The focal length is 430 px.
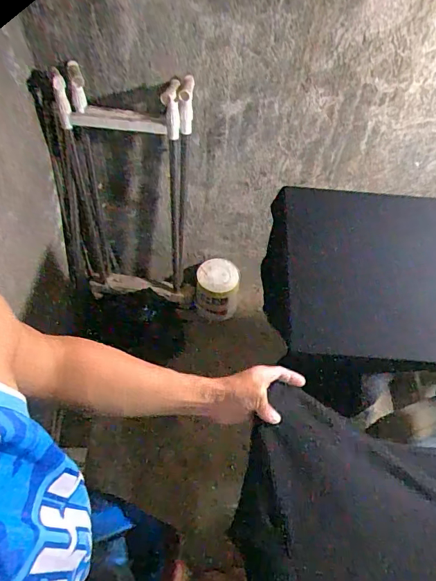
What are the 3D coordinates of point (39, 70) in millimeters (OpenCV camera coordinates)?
(-455, -559, 1105)

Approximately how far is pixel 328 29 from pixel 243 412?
91.0 cm

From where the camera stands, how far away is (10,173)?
3.493ft

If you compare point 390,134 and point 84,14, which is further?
point 390,134

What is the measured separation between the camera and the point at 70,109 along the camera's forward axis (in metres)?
1.209

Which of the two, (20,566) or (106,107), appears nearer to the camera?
(20,566)

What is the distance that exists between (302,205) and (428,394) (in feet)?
2.692

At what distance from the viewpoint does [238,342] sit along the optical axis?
5.770 ft

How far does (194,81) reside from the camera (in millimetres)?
1156

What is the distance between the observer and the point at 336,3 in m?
0.974

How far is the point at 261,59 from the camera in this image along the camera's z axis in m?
1.086

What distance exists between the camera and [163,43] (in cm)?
110.5

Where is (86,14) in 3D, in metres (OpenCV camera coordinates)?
(-0.318, -0.670, 1.052)

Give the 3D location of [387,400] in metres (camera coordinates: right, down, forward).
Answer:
(0.599, 0.387, 1.532)

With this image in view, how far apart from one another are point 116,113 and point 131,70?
130mm

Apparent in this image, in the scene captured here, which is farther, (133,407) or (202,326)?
(202,326)

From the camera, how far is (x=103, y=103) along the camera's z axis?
1.249m

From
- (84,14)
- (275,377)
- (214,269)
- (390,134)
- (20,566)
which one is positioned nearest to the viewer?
(20,566)

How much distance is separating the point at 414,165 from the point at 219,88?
2.051 ft

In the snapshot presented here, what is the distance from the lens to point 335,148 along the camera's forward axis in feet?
4.146

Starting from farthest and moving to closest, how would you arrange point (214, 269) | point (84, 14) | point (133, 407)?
point (214, 269), point (84, 14), point (133, 407)

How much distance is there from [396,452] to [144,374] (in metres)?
0.380

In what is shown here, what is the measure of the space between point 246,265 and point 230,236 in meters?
0.138
